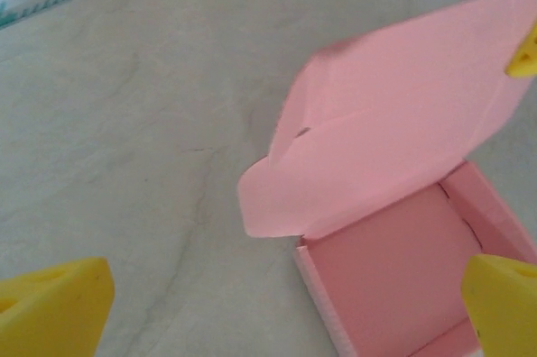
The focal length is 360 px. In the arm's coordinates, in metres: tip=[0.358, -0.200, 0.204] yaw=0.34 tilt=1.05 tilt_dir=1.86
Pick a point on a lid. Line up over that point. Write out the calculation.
Lid: at (385, 109)
Spot straight below the gripper: (262, 339)
Gap right in the image ≈ 0.055 m
Gap up in the image ≈ 0.091 m
Image right, in the arm's axes = (cos(yaw), sin(yaw)) = (cos(0.34), sin(0.34)) = (0.943, 0.333)
Image up, in the arm's axes = (-sin(yaw), cos(yaw)) = (-0.333, 0.943)
Move = gap right · image right + gap up · image up = 0.055 · (0.943, 0.333) + 0.091 · (-0.333, 0.943) = (0.022, 0.104) m
New position = tip + move = (0.358, -0.200) + (0.022, 0.104) = (0.380, -0.096) m
Distance to move = √(0.022² + 0.104²) = 0.106 m
Lined up to begin with (within 0.02 m)? 0.106 ≥ 0.02, so no
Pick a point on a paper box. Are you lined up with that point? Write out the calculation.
Paper box: at (364, 176)
Spot straight below the gripper: (262, 339)
Gap right in the image ≈ 0.058 m
Gap up in the image ≈ 0.083 m
Image right, in the arm's axes = (cos(yaw), sin(yaw)) = (cos(0.34), sin(0.34)) = (0.943, 0.333)
Image up, in the arm's axes = (-sin(yaw), cos(yaw)) = (-0.333, 0.943)
Move = gap right · image right + gap up · image up = 0.058 · (0.943, 0.333) + 0.083 · (-0.333, 0.943) = (0.027, 0.098) m
New position = tip + move = (0.358, -0.200) + (0.027, 0.098) = (0.385, -0.102) m
Distance to move = √(0.027² + 0.098²) = 0.102 m
Lined up (within 0.02 m)? 0.102 ≥ 0.02, so no
